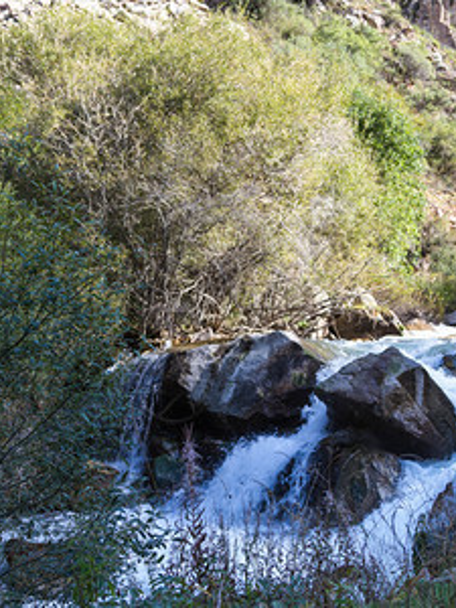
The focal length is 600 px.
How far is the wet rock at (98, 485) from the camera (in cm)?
364.3
